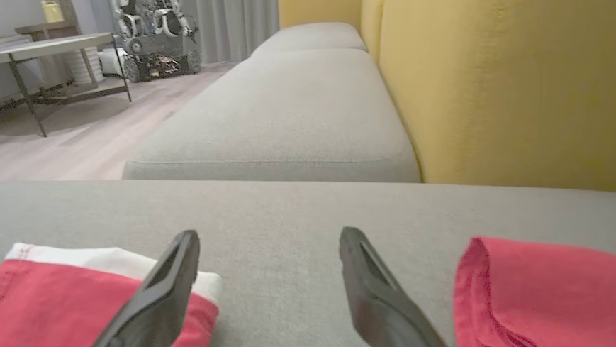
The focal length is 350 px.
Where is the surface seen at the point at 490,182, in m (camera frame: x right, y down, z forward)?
(0.262, 0.014, 0.538)

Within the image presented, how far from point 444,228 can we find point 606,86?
30.3 cm

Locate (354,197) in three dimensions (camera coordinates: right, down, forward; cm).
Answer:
(5.0, 2.8, 39.9)

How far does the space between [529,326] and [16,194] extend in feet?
1.930

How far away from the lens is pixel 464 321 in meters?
0.219

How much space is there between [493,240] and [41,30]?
3.279m

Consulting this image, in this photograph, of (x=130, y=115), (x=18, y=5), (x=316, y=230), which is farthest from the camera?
(x=18, y=5)

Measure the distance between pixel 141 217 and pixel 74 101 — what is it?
2.437 metres

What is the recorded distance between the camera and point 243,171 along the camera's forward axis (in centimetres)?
60.9

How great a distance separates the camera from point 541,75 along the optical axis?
18.34 inches

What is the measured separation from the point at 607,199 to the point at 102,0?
4.166 meters

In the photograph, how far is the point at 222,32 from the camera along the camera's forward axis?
3.668 m

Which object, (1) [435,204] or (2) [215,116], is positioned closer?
(1) [435,204]

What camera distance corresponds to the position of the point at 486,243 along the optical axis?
0.221 metres

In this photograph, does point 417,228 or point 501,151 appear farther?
point 501,151

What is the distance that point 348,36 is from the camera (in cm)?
197.2

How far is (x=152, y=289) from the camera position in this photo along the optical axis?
0.249 ft

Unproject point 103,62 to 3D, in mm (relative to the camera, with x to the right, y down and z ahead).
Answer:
(-1988, -1088, 3301)

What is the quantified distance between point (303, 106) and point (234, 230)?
486mm

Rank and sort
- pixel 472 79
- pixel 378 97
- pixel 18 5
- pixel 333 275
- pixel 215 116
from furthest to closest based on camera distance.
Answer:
1. pixel 18 5
2. pixel 378 97
3. pixel 215 116
4. pixel 472 79
5. pixel 333 275

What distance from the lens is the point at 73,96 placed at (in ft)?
7.905

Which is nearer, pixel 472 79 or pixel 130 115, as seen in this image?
pixel 472 79

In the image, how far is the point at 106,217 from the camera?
0.365m
